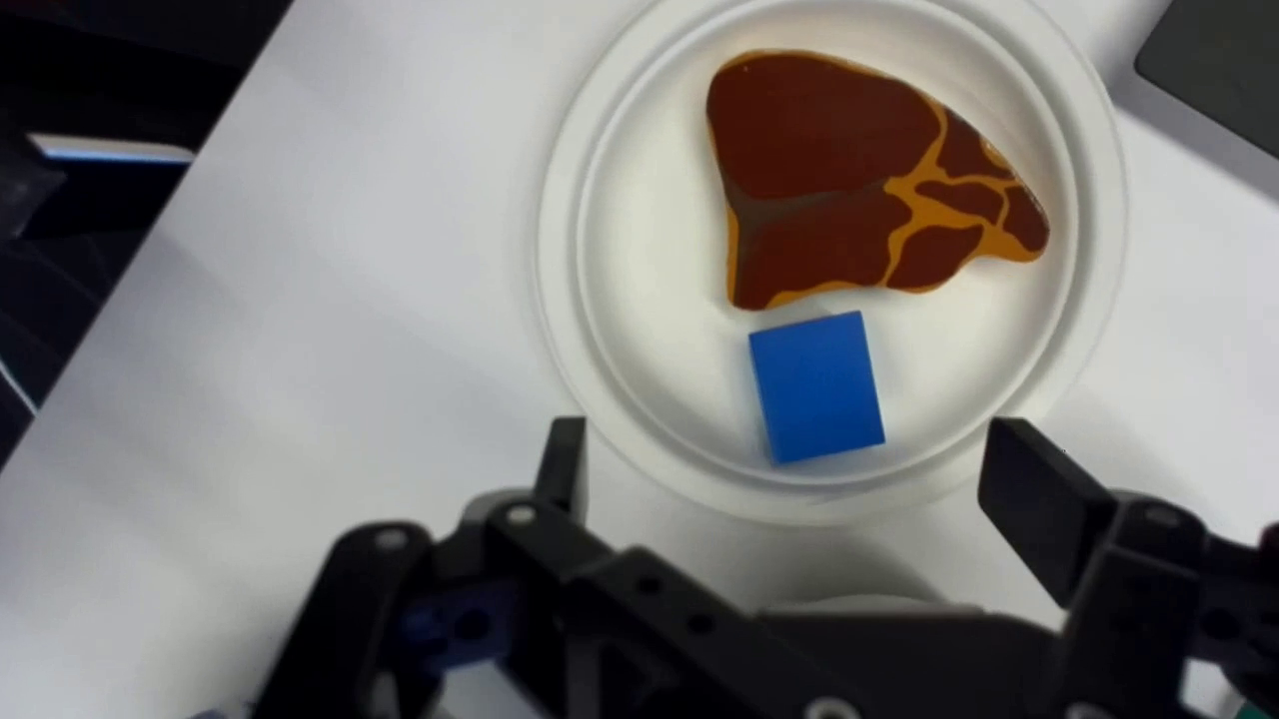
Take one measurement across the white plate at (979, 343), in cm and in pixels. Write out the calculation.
True size: about 16.4 cm
Edge pixels: (537, 262), (1121, 262)
Size in the image = 1121 - 537 = 584 px
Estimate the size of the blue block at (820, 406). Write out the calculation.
True size: about 3.9 cm
Edge pixels: (804, 323), (830, 453)
Size in the image = sqrt((830 - 804)^2 + (453 - 323)^2) = 133 px
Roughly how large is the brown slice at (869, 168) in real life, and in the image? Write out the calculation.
True size: about 7.4 cm
Edge pixels: (724, 184), (998, 154)
Size in the image = sqrt((998 - 724)^2 + (184 - 154)^2) = 276 px
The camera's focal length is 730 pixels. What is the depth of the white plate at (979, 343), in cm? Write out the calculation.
Depth = focal length * true size / size in the image = 730 * 16.4 / 584 = 20.5 cm
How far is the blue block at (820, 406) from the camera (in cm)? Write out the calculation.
Depth = focal length * true size / size in the image = 730 * 3.9 / 133 = 21.4 cm
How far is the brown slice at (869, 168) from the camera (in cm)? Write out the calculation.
Depth = focal length * true size / size in the image = 730 * 7.4 / 276 = 19.6 cm
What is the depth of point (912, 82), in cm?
20.1
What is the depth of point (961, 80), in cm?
19.9
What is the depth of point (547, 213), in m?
0.21
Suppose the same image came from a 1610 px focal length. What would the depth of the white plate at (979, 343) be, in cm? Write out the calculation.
Depth = focal length * true size / size in the image = 1610 * 16.4 / 584 = 45.2 cm
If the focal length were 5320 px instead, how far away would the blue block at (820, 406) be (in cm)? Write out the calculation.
Depth = focal length * true size / size in the image = 5320 * 3.9 / 133 = 156.0 cm
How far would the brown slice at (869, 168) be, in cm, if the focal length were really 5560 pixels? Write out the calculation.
Depth = focal length * true size / size in the image = 5560 * 7.4 / 276 = 149.1 cm
